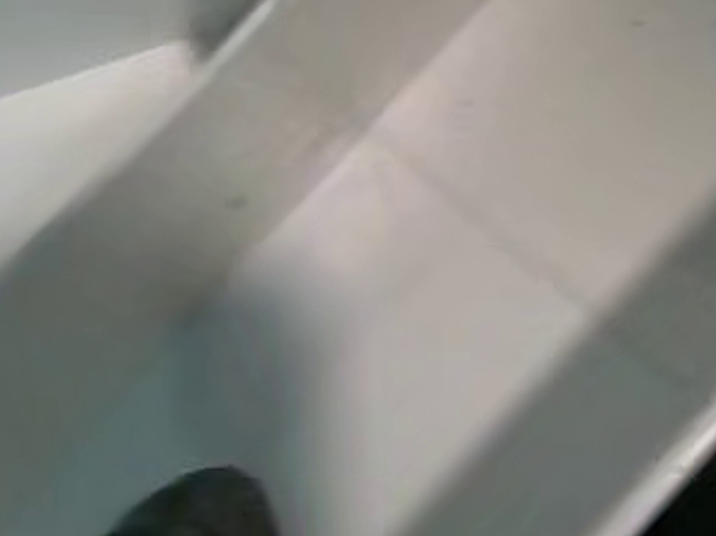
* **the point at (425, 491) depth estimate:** 5 inches
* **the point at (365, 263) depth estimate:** 5 inches
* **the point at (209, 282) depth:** 5 inches
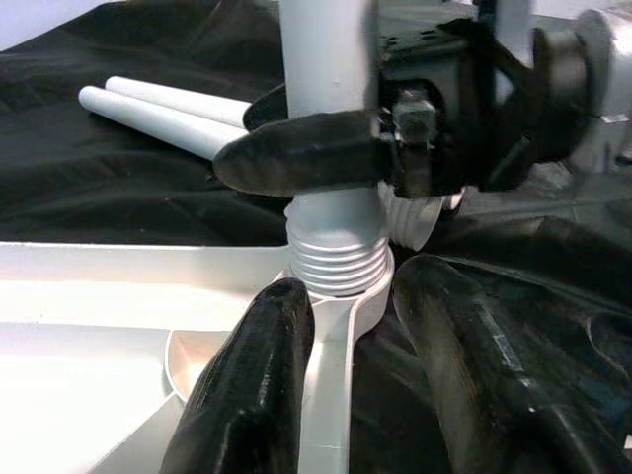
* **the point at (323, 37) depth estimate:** 5 inches
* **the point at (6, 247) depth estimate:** 8 inches
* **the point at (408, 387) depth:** 7 inches
